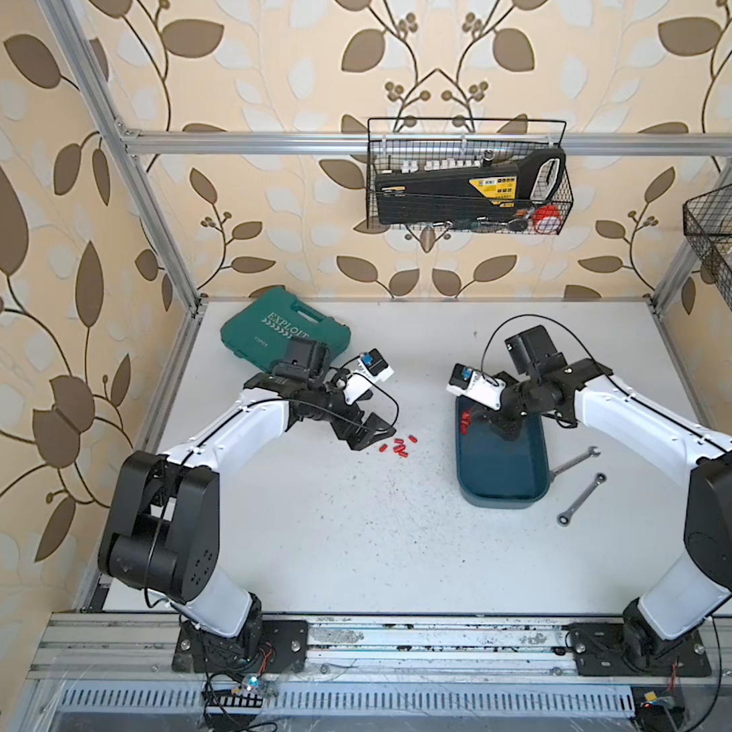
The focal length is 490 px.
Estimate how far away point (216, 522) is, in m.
0.481
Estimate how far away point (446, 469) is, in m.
0.949
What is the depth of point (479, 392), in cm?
78.7
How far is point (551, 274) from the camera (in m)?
1.205
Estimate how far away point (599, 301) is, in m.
1.253
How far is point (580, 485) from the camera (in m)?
0.924
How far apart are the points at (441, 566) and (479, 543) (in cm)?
8.0
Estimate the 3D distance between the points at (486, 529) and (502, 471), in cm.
11.6
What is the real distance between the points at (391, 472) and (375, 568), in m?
0.175
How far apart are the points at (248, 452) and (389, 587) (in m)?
0.407
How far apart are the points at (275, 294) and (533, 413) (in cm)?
70.6
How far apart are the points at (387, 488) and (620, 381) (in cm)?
47.8
